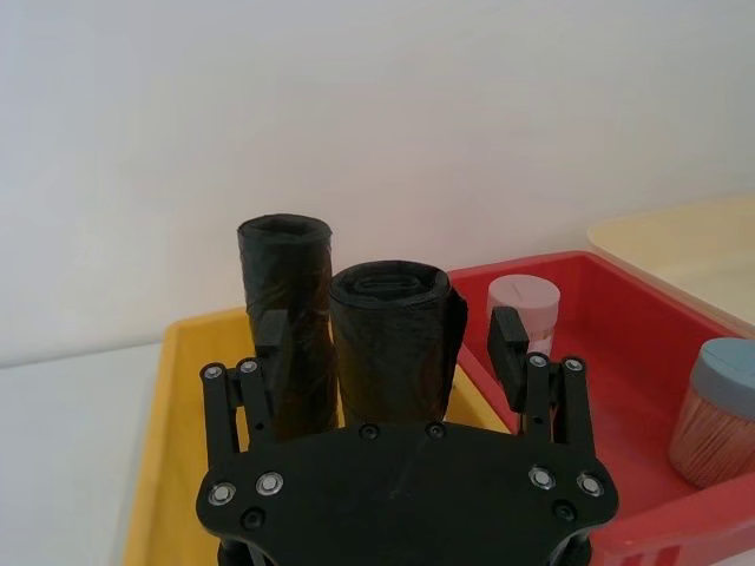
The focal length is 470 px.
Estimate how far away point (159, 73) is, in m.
0.365
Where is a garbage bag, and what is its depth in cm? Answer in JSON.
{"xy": [396, 311], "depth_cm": 17.4}
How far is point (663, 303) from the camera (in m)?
0.366
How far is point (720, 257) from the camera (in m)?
0.590
